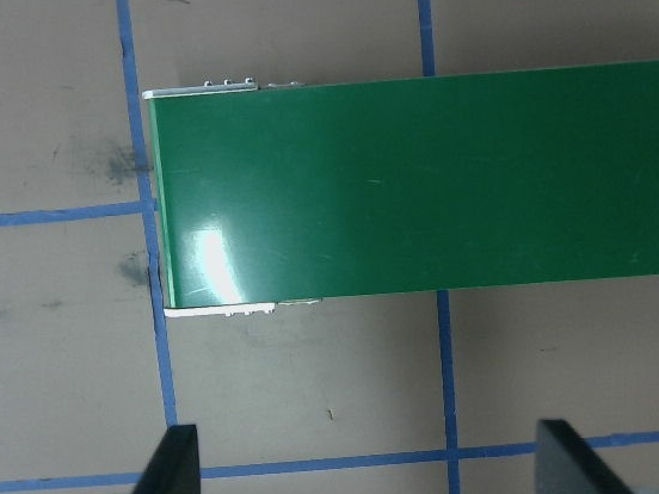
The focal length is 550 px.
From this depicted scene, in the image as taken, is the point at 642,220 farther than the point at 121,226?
No

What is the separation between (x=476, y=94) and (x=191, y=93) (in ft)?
0.654

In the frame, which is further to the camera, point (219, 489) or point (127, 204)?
point (219, 489)

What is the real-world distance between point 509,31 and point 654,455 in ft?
1.266

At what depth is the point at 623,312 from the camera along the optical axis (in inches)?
18.61

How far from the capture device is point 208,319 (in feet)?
1.549

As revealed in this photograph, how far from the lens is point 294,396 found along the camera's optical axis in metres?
0.481

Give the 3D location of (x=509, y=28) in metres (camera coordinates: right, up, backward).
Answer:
(0.145, 0.178, -0.444)

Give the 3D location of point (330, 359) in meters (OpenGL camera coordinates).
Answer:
(0.000, -0.097, -0.477)

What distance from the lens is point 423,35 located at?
444 mm

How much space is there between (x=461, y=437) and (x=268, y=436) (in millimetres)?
168

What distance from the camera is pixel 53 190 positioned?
1.505 feet

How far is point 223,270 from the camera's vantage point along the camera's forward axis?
0.396 metres

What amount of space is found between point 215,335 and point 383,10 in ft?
0.999

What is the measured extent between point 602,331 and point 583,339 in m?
0.018

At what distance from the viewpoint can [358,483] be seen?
49.1 centimetres

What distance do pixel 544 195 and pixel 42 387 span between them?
0.442m

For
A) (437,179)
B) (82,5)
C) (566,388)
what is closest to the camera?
(437,179)

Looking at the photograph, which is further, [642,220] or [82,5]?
[82,5]

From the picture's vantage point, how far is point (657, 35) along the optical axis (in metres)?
0.444

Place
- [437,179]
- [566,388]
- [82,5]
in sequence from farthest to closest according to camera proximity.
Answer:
[566,388] → [82,5] → [437,179]

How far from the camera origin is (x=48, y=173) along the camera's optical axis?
45.7 centimetres

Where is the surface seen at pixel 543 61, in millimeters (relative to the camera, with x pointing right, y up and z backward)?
(174, 151, -447)
